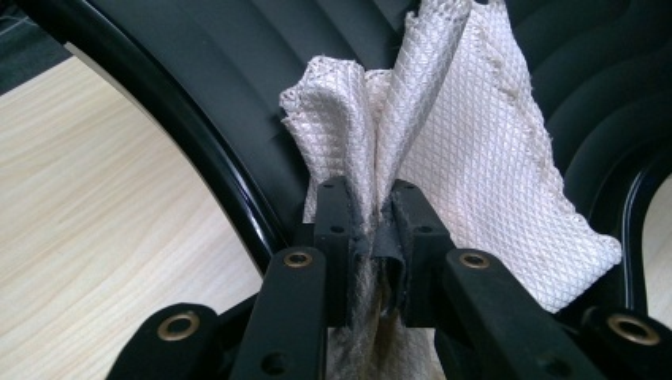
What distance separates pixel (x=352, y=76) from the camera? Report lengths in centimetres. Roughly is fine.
12 centimetres.
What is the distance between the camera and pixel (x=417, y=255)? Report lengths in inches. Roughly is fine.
3 inches.
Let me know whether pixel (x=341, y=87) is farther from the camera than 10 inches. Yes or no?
No.
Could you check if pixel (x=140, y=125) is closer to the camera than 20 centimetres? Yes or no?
No.
